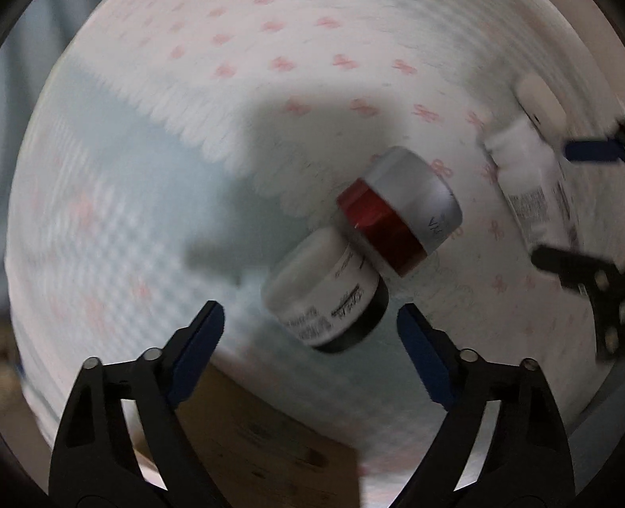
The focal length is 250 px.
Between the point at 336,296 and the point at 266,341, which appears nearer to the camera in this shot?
the point at 336,296

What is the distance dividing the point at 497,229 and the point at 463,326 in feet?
0.230

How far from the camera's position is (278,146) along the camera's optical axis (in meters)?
0.132

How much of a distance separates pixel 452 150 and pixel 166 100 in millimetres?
200

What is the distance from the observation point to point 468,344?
142 mm

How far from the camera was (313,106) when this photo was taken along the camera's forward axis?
0.413ft

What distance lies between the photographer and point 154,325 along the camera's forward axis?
0.158 m

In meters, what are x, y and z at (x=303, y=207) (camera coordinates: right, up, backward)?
(-0.005, 0.026, -0.136)

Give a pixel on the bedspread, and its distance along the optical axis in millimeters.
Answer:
[271, 76], 124 millimeters

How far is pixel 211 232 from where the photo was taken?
142 millimetres

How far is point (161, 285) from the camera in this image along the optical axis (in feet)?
0.496

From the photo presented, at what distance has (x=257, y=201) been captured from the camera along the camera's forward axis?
5.41 inches

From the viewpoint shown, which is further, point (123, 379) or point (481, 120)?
point (481, 120)

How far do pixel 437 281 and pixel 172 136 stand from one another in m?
0.199

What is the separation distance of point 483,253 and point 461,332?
0.184 ft

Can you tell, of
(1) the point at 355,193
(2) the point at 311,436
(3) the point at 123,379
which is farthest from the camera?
(2) the point at 311,436

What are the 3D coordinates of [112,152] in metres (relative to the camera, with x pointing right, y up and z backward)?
(-0.165, 0.081, -0.137)

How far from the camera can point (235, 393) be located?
6.14 inches
